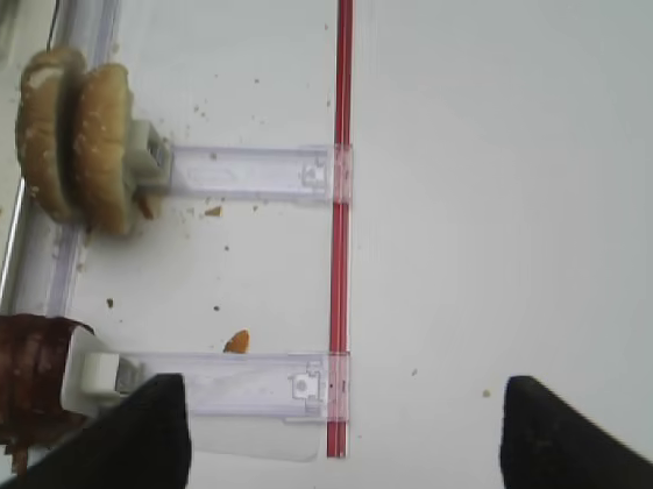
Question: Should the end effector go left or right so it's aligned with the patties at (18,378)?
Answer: left

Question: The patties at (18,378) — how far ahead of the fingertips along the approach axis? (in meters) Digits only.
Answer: 0.121

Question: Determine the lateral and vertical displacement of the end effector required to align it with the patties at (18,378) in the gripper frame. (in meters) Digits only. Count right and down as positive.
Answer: (-0.146, 0.068)

